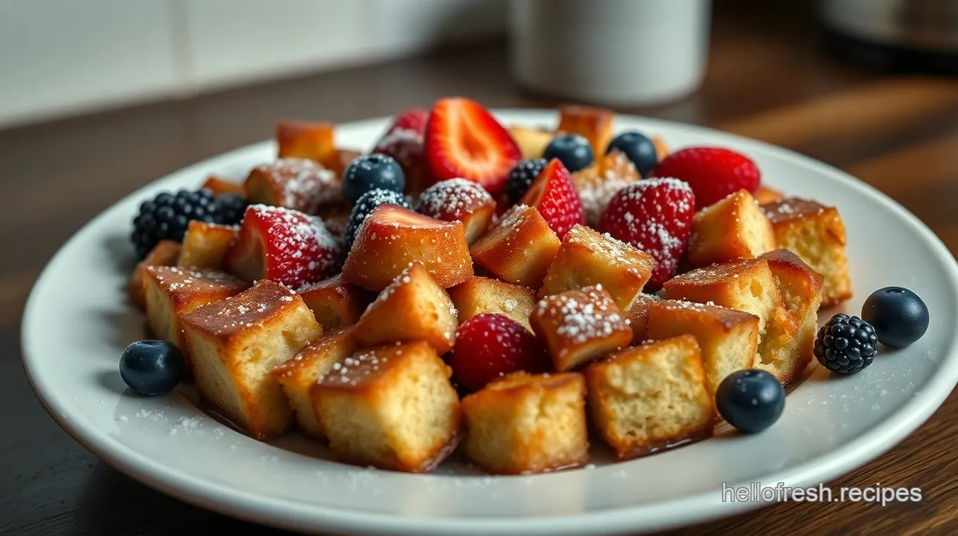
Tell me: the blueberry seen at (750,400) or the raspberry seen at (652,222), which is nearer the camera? The blueberry is in front.
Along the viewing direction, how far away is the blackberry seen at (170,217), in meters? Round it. That's 0.39m.
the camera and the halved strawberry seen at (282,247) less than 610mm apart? yes
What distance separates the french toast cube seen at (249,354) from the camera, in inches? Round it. Depth: 13in.
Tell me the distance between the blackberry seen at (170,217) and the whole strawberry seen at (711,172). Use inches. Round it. approx 5in
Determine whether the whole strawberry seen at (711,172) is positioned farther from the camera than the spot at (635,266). yes
